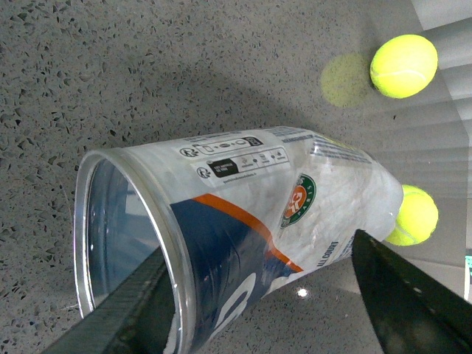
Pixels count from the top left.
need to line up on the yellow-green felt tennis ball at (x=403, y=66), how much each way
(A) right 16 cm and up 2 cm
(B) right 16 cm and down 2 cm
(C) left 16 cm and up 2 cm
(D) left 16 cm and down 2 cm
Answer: (A)
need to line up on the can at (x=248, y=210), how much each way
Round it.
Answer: left 0 cm and up 1 cm
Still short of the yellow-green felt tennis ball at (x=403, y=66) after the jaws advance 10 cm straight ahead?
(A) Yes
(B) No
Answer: (A)
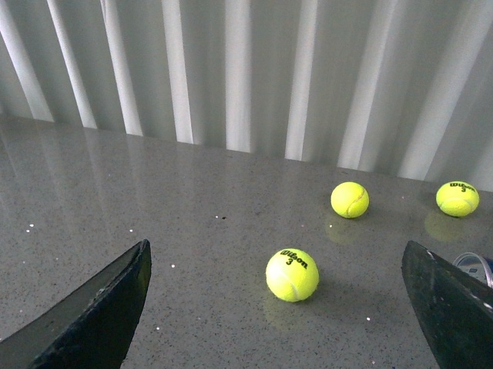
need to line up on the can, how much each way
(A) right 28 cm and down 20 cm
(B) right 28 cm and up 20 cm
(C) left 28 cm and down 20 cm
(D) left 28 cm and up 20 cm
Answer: (A)
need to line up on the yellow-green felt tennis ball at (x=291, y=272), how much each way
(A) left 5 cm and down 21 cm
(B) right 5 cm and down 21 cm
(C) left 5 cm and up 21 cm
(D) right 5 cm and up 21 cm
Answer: (B)
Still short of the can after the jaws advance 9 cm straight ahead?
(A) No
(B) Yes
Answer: (B)
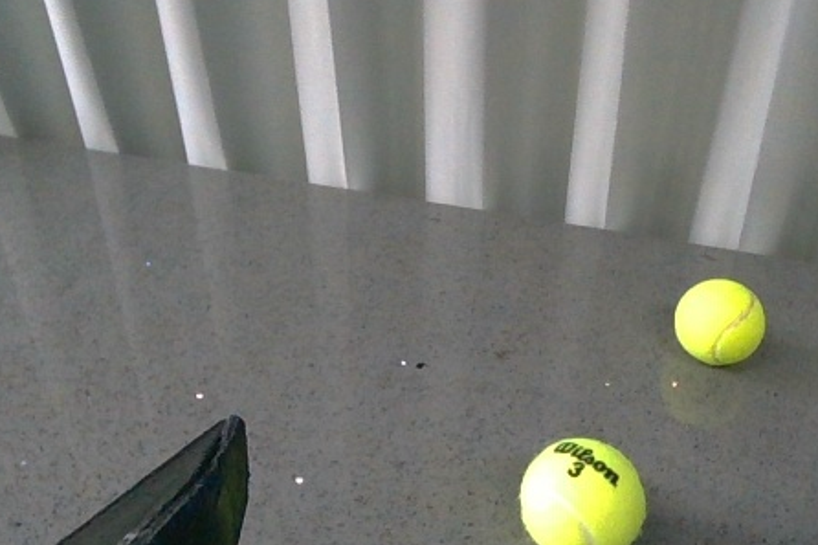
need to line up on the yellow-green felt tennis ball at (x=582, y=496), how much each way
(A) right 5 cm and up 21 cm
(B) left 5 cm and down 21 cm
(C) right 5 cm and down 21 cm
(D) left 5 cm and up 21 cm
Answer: (C)
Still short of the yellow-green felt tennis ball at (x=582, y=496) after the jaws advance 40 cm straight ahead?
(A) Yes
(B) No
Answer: (B)
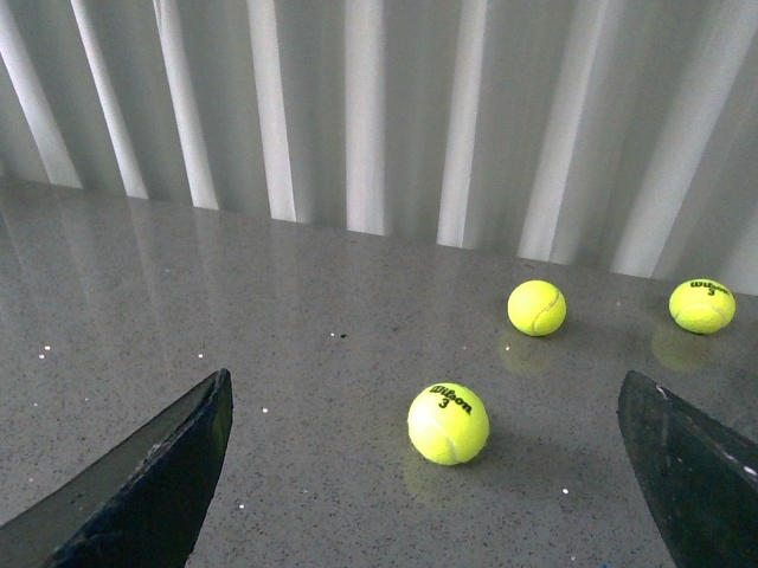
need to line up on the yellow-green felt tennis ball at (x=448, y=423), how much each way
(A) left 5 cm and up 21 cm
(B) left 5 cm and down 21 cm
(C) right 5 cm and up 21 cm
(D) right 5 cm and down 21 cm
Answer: (D)
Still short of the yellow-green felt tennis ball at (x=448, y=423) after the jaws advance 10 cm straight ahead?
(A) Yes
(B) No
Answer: (A)
